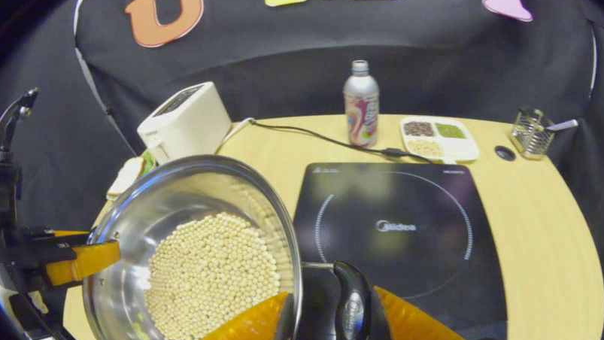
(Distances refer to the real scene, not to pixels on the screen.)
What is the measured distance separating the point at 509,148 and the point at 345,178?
0.41m

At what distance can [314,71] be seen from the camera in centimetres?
65.8

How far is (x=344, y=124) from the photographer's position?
1.947 feet

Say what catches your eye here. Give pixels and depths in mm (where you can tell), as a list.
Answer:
- table [542,254]
- induction cooktop [414,239]: 266 mm

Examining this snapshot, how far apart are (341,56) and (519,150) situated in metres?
0.53

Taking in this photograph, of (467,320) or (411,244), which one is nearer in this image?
(467,320)

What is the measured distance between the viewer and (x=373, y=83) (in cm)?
41.6

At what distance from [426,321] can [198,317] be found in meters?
0.19

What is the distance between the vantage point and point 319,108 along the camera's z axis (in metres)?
0.74

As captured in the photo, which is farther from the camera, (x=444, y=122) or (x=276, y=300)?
(x=444, y=122)

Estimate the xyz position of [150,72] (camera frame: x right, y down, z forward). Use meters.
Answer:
(-0.546, -0.413, 0.678)

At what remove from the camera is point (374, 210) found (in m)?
0.32

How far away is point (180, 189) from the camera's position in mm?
238

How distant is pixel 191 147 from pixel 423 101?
25.03 inches

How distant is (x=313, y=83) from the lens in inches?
26.97

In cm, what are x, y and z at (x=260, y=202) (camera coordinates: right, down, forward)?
(-3.4, 3.0, 19.8)

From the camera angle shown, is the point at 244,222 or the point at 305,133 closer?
the point at 244,222

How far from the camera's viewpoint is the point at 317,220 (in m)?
0.33
